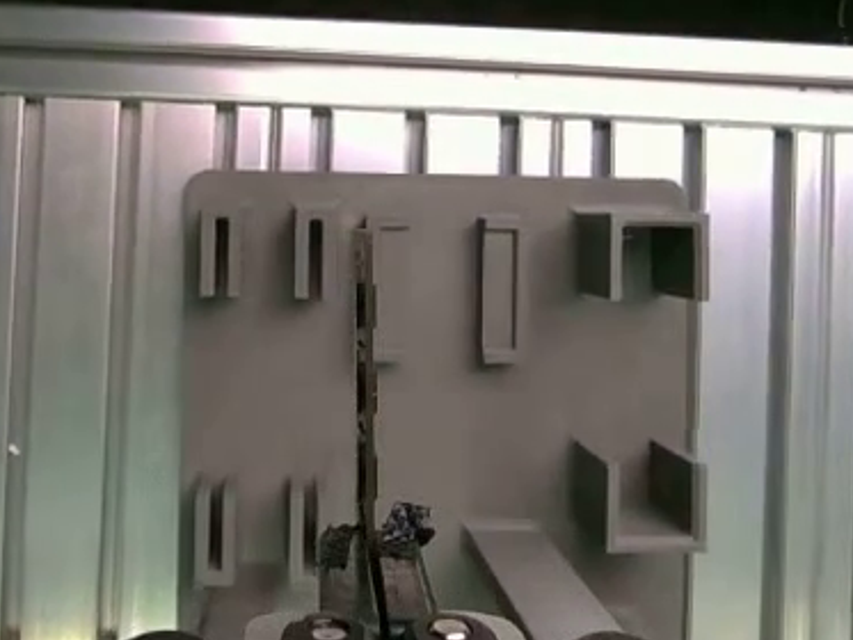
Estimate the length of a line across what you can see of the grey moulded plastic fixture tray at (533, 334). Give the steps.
Actual size ≈ 20.9 cm
Opposite edges: (183, 409), (690, 416)
Size in the image = √((690 - 183)² + (416 - 409)²) = 507 px
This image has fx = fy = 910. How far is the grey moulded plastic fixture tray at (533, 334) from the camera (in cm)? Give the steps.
Depth = focal length · actual size / size in the image = 910 · 20.9 / 507 = 37.5 cm
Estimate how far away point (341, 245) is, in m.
0.369
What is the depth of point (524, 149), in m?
0.380
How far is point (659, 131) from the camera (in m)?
0.383
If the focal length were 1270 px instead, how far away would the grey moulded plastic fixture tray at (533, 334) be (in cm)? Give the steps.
Depth = focal length · actual size / size in the image = 1270 · 20.9 / 507 = 52.4 cm
